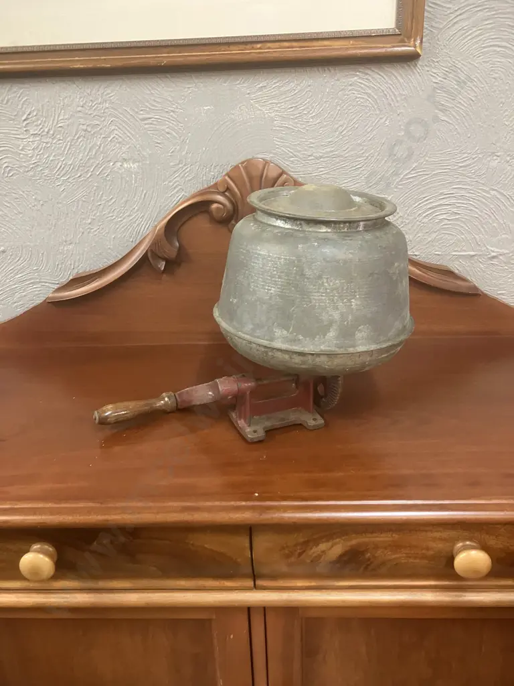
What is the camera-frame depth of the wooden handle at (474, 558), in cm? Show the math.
Edges: (453, 560), (491, 560)
Physical size across the line of sight: about 5.0 cm
Apparent size = 491 - 453 = 38 px
Focal length: about 550 px
Distance = focal length * physical size / apparent size = 550 * 5.0 / 38 = 72.4 cm
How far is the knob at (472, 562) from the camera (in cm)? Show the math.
Edges: (453, 562), (492, 562)
Physical size across the line of sight: about 5.1 cm
Apparent size = 492 - 453 = 39 px
Distance = focal length * physical size / apparent size = 550 * 5.1 / 39 = 71.9 cm
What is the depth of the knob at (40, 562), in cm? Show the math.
Edges: (38, 542), (38, 582)
Physical size across the line of sight: about 5.3 cm
Apparent size = 582 - 542 = 40 px
Distance = focal length * physical size / apparent size = 550 * 5.3 / 40 = 72.9 cm
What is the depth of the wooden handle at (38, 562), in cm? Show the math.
Edges: (38, 542), (38, 582)
Physical size across the line of sight: about 5.3 cm
Apparent size = 582 - 542 = 40 px
Distance = focal length * physical size / apparent size = 550 * 5.3 / 40 = 72.9 cm
